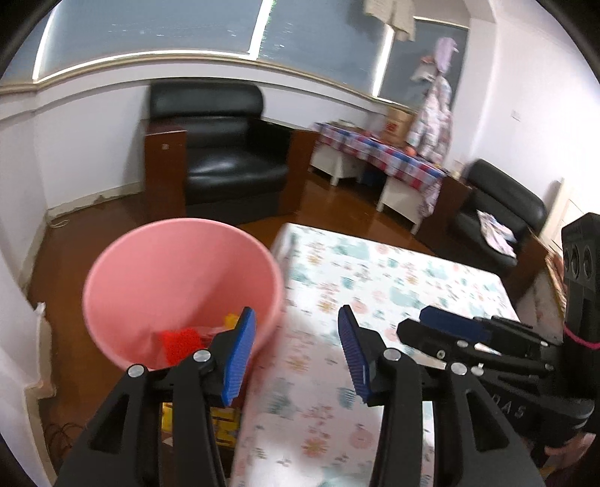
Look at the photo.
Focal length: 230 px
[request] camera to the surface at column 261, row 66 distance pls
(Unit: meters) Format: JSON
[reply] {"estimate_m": 1.27}
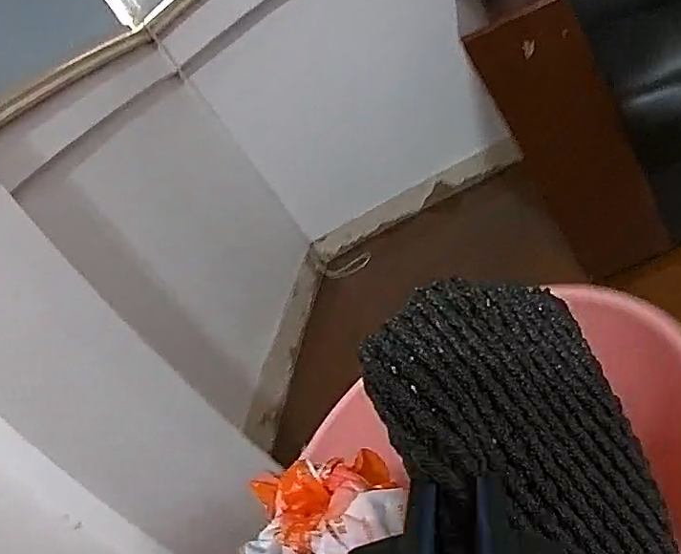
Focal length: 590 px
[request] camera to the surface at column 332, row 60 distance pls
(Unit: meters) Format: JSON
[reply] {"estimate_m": 1.66}
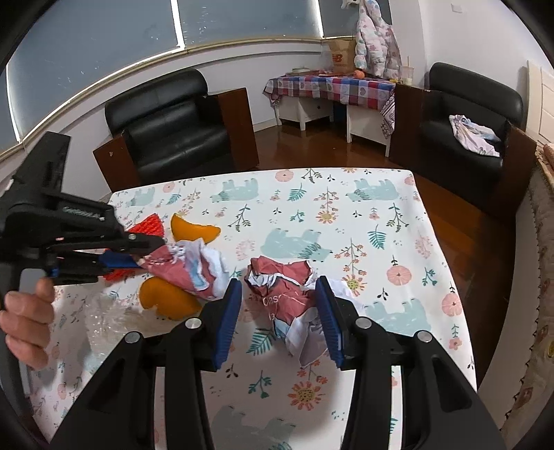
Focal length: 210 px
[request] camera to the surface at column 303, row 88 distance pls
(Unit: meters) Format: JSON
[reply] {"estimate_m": 1.51}
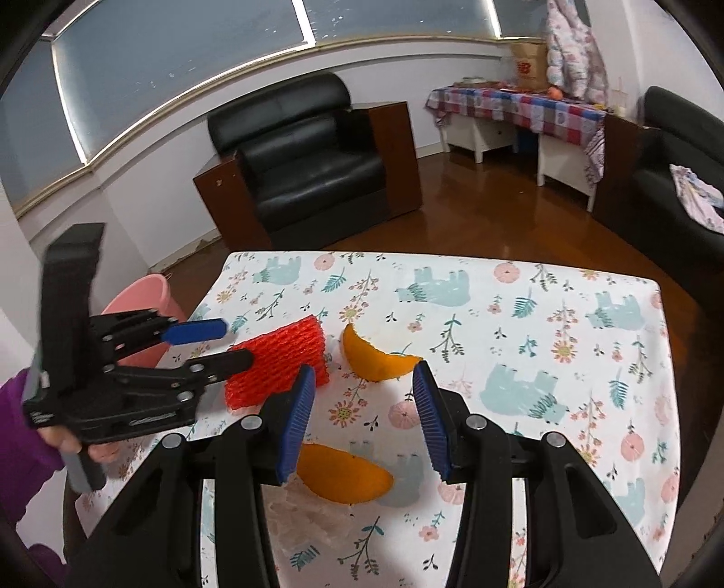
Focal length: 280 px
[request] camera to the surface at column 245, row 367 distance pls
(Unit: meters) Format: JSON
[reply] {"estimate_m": 0.19}
